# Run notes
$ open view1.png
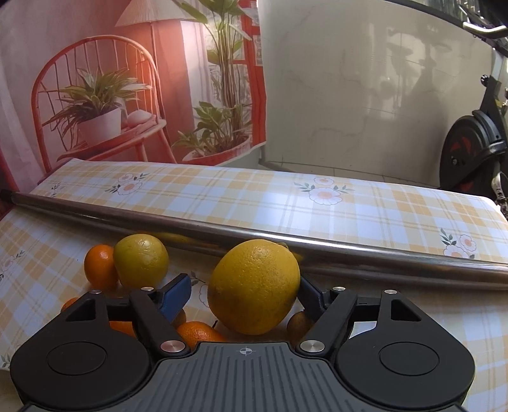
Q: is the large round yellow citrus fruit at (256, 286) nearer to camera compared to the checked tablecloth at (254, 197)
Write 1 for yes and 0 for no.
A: 1
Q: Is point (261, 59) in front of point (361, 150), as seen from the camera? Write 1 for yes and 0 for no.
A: 1
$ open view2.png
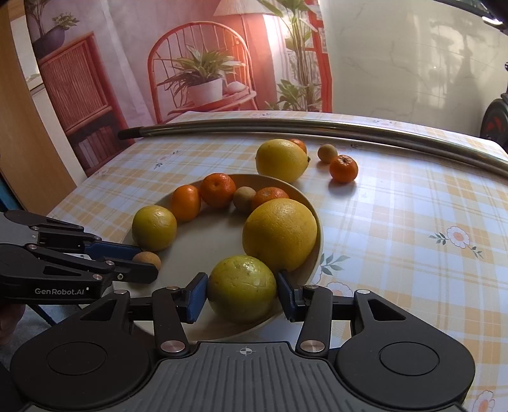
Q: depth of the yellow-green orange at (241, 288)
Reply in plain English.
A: Roughly 12.1 centimeters.
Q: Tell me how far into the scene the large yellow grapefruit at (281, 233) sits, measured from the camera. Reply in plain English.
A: Maybe 16.1 centimeters.
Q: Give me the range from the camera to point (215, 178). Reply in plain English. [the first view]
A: Roughly 31.3 centimeters.
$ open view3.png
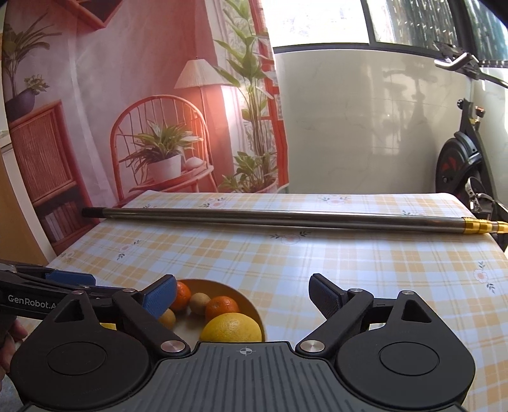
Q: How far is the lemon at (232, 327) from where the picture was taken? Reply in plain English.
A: It's 19.1 centimeters away.
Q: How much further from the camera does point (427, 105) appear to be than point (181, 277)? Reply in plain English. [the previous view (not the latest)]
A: Approximately 72.4 centimeters.
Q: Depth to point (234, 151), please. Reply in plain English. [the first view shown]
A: Looks like 98.2 centimeters.
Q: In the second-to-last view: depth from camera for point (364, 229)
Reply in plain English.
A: It's about 21.0 centimeters away.
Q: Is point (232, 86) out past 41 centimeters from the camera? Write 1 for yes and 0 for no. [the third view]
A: 1
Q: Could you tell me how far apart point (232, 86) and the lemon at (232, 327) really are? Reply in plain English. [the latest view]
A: approx 102.6 centimeters
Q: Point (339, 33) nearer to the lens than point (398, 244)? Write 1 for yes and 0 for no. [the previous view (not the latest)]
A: 0
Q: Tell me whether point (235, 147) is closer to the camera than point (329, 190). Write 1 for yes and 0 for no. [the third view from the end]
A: 0
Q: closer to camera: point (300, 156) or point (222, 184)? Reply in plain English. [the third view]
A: Point (222, 184), it seems.
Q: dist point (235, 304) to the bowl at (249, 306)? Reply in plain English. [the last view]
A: Straight line: 1.6 centimeters.
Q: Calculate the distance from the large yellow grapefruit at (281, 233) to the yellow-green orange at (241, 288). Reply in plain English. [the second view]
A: Approximately 5.6 centimeters.
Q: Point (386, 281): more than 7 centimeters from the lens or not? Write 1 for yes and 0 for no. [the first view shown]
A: 1
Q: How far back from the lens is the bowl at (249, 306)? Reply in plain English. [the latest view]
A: The camera is 24.4 centimeters from the bowl at (249, 306).
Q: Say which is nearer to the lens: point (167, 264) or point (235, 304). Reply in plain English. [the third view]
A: Point (235, 304) is closer to the camera.
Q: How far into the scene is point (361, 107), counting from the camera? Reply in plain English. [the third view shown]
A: 114.4 centimeters.
